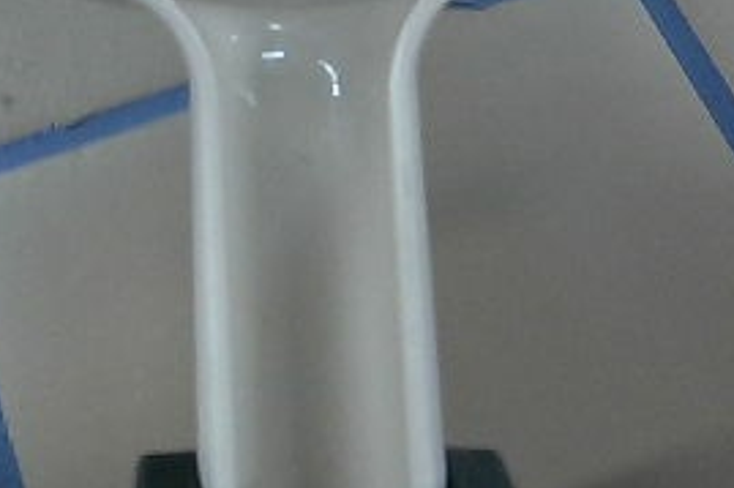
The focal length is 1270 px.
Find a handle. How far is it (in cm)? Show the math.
Pixel: (312, 257)
Edges: (197, 372), (434, 363)
Size in the image = sqrt((434 - 197)^2 + (372 - 363)^2) = 237 px
Actual size ≈ 2.7 cm
Distance from the camera = focal length * actual size / size in the image = 1270 * 2.7 / 237 = 14.5 cm
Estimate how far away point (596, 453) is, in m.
0.358
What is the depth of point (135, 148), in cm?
41.8
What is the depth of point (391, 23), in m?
0.163
